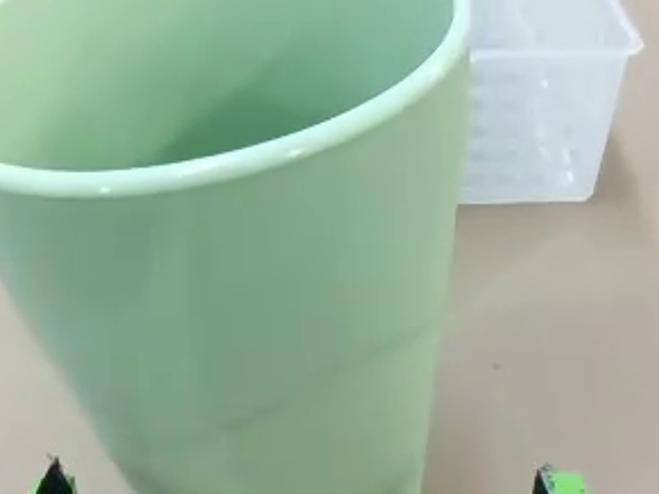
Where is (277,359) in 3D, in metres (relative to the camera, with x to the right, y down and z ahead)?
(-0.007, 0.016, 0.114)

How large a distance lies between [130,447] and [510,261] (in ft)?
0.64

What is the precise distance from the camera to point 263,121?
165mm

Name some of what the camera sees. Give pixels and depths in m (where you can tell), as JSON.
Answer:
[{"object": "basket", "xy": [567, 50]}, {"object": "green cup", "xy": [229, 254], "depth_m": 0.098}]

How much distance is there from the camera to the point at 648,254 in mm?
295

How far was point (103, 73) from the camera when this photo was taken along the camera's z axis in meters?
0.15

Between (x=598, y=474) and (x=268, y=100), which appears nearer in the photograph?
(x=268, y=100)

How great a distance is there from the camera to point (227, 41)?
6.19 inches

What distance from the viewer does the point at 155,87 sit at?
159 millimetres

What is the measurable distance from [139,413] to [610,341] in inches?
7.50

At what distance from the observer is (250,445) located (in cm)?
12.7

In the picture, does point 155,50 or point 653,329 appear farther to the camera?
point 653,329

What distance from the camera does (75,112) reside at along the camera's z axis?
150 mm

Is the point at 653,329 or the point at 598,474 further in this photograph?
the point at 653,329

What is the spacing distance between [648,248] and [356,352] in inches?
8.37

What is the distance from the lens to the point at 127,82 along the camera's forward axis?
15.6 centimetres

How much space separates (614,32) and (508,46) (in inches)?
5.22

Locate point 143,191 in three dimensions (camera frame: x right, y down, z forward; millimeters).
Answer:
(-20, -6, 89)
